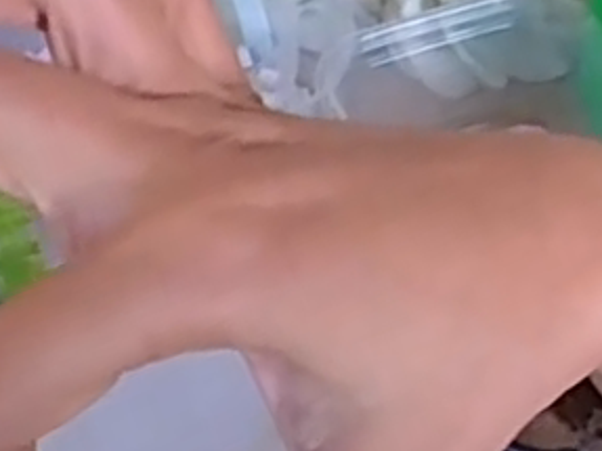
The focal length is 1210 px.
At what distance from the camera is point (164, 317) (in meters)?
0.181

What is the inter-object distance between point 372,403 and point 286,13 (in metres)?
0.361

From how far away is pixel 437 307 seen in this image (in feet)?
0.634

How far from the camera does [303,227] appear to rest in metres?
0.189

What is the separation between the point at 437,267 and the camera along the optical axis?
19.5cm

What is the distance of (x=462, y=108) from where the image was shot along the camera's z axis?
1.719ft

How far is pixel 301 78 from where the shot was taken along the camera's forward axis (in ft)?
1.690

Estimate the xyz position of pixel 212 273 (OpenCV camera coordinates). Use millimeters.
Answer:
(-13, 7, 182)

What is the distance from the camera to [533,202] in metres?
0.211

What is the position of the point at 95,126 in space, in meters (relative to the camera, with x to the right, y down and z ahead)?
(-0.031, -0.015, 0.191)

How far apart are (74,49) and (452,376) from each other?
82mm

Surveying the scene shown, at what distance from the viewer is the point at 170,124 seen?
0.197 m

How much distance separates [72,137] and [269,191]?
31 millimetres

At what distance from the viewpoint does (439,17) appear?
510 mm

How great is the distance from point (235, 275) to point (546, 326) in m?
0.056

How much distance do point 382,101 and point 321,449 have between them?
1.121 feet

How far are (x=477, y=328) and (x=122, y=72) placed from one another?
7.3cm

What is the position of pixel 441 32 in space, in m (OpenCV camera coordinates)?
(0.060, -0.082, 0.513)
